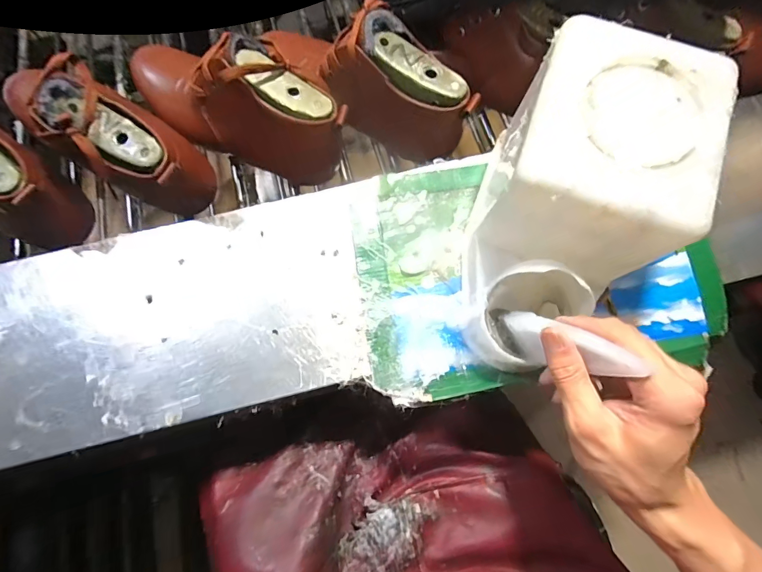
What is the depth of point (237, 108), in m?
0.391
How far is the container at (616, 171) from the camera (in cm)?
32.7
